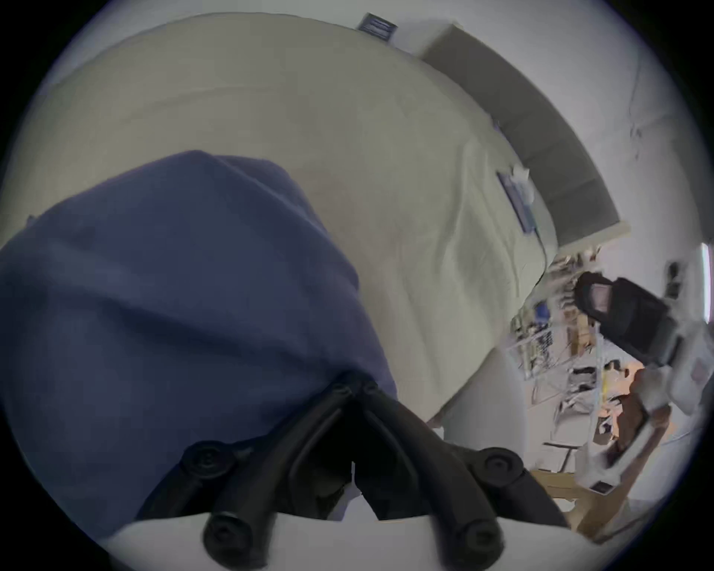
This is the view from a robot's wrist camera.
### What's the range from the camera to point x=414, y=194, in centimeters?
~18.5 centimeters

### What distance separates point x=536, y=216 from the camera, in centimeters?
~43.0 centimeters

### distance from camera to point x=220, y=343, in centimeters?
~8.6 centimeters

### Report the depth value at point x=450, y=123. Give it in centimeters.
~30.7 centimeters

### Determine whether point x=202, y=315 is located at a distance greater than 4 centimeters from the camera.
Yes

